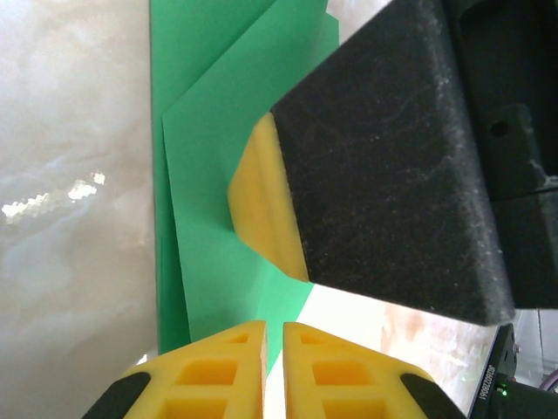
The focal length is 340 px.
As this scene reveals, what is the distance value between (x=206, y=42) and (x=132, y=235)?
0.215 feet

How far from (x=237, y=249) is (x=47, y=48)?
7.6cm

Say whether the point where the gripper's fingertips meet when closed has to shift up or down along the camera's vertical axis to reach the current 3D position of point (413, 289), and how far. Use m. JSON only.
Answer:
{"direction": "up", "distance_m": 0.022}

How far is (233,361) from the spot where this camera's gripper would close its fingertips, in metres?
0.025

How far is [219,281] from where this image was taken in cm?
11.4

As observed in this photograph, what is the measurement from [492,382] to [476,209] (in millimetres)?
384

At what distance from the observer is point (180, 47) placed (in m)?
0.103

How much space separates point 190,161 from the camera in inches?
4.16

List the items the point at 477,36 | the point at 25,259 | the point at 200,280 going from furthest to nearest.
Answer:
1. the point at 200,280
2. the point at 25,259
3. the point at 477,36

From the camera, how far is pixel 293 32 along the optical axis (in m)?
0.140

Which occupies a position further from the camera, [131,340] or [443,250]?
[131,340]

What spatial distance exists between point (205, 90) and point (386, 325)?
6.36 inches

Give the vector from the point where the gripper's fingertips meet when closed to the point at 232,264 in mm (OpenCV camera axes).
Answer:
(-15, -17, 24)

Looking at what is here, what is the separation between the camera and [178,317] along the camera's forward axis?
0.103 metres

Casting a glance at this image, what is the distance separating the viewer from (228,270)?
116mm

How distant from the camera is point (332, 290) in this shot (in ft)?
0.524

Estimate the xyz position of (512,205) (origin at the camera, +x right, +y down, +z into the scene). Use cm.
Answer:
(3.3, -0.1, 4.7)

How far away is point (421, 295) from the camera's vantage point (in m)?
0.053

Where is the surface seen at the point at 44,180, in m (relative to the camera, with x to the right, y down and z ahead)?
(-0.053, -0.007, 0.078)

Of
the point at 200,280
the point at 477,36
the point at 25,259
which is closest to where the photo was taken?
the point at 477,36

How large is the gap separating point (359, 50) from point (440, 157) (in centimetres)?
2.0

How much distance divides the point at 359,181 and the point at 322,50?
0.117m

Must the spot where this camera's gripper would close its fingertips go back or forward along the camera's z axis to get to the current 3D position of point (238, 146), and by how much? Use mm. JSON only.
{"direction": "forward", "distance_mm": 26}

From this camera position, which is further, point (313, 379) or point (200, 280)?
point (200, 280)

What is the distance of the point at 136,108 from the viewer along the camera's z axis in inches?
3.68

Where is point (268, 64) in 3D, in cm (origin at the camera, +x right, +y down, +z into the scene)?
(-0.2, -5.6, 13.0)

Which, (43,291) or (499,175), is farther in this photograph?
(43,291)
